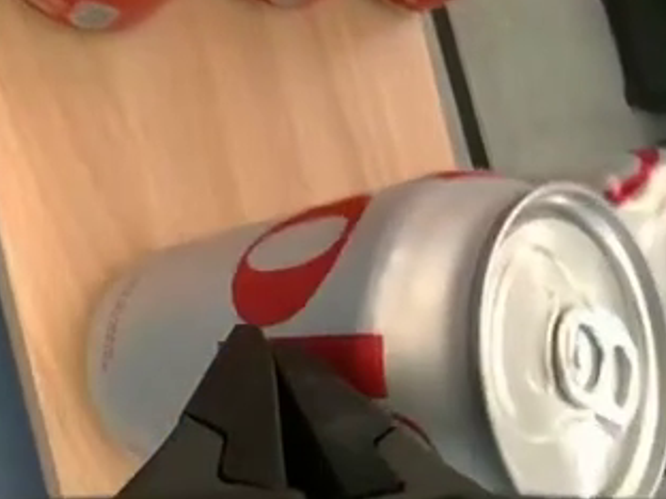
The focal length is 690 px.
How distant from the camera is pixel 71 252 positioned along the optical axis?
18.2cm

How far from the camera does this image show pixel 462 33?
74.59 inches

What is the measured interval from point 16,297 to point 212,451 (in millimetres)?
126

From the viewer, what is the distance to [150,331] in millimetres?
155

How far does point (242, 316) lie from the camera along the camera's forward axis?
12.9cm

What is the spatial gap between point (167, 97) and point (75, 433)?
10.5 cm

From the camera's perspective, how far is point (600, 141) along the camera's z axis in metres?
2.323

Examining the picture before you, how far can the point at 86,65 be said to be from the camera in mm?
193

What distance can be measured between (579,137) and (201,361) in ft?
7.393

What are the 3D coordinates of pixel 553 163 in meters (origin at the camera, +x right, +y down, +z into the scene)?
(0.614, -0.247, 2.110)

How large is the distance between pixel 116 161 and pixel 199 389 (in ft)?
0.430

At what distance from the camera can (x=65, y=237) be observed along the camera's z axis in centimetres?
18.1

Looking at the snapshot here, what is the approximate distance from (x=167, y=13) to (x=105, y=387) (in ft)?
0.395

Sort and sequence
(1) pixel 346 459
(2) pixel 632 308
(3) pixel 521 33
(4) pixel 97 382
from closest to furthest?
(1) pixel 346 459, (2) pixel 632 308, (4) pixel 97 382, (3) pixel 521 33

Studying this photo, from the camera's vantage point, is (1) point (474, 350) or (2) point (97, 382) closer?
(1) point (474, 350)

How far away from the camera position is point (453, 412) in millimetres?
104

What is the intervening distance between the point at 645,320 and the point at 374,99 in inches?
6.63

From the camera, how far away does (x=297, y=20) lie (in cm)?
25.6

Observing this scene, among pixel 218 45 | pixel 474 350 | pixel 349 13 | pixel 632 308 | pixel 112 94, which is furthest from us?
pixel 349 13

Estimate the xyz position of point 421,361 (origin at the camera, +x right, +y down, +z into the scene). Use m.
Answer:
(0.012, 0.016, 0.104)

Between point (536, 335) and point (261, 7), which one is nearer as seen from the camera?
point (536, 335)

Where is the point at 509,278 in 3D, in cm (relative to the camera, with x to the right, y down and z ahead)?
(2.6, 0.4, 11.2)

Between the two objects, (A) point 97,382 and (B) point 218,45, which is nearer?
(A) point 97,382
